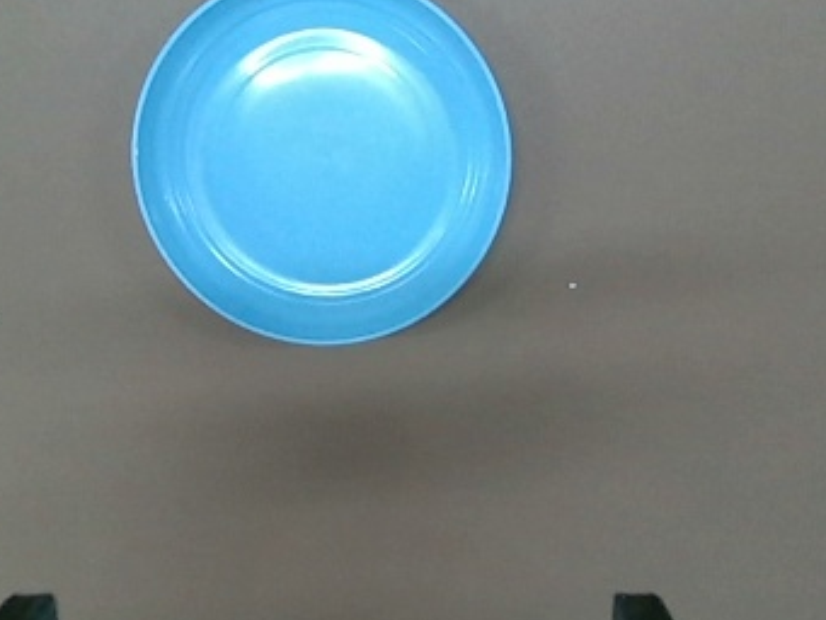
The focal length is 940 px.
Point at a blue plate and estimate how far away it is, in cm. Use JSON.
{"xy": [323, 158], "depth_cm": 50.7}
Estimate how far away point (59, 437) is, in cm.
54.2
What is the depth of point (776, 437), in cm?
54.1
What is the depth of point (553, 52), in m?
0.502
